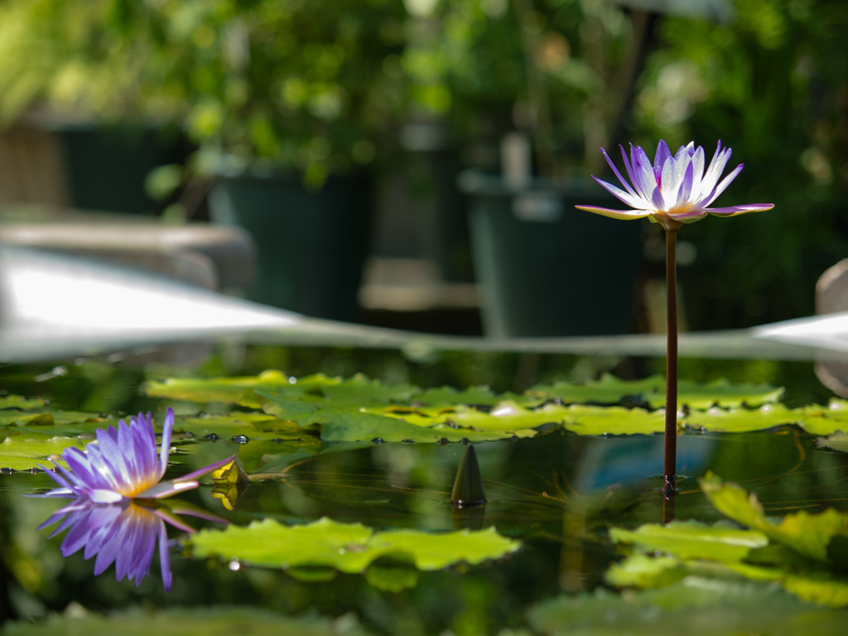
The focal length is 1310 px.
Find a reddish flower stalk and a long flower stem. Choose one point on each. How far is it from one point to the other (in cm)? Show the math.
Reddish flower stalk: at (672, 209), depth ≈ 84.7 cm
Long flower stem: at (672, 354), depth ≈ 86.9 cm
Gap in the image plane ≈ 9.4 cm
Depth gap = 86.9 - 84.7 = 2.2 cm
Straight-line distance = sqrt(gap in the image plane^2 + depth gap^2) = sqrt(9.4^2 + 2.2^2) = 9.7 cm
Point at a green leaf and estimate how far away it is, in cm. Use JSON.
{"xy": [347, 545], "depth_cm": 78.7}
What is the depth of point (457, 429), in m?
1.04
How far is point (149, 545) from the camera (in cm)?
79.0
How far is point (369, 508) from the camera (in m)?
0.85
